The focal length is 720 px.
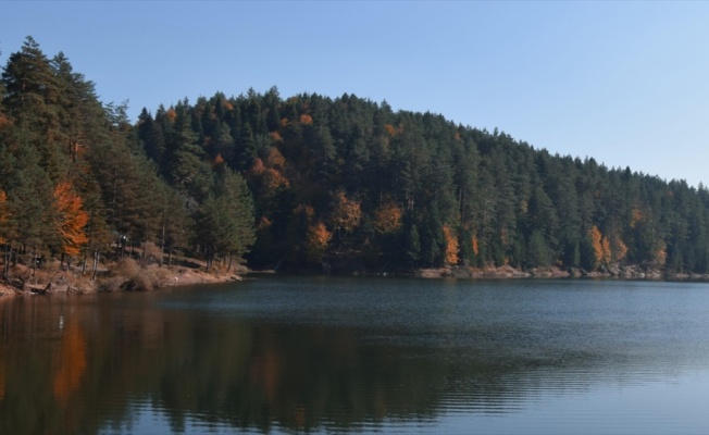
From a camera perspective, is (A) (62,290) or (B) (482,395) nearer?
(B) (482,395)

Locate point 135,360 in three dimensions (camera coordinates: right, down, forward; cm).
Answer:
(-869, 567, 2844)

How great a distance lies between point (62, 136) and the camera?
66750 mm

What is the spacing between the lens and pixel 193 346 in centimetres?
3284

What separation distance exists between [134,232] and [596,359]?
56.6 m

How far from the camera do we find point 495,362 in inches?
1201

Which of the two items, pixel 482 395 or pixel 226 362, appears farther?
pixel 226 362

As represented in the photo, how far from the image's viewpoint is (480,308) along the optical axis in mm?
58594

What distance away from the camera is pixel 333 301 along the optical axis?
61.7m

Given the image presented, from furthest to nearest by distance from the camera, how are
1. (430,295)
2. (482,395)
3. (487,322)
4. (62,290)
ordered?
(430,295), (62,290), (487,322), (482,395)

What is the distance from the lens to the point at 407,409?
21797 millimetres

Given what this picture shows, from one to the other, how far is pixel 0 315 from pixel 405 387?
26.8 meters

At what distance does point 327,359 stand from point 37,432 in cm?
1396

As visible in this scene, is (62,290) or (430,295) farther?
(430,295)

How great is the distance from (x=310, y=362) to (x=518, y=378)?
8.31 meters

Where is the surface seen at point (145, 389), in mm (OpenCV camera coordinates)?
(-6803, 5602, 23312)

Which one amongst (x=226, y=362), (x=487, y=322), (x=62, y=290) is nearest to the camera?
(x=226, y=362)

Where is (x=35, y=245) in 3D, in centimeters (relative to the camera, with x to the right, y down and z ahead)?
(-2461, 214, 5531)

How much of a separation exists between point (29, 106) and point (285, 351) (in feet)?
145

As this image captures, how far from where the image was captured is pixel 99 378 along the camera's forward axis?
24.6 meters

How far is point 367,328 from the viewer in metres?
42.0

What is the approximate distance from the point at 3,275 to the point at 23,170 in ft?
27.4

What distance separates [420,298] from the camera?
67.8 metres
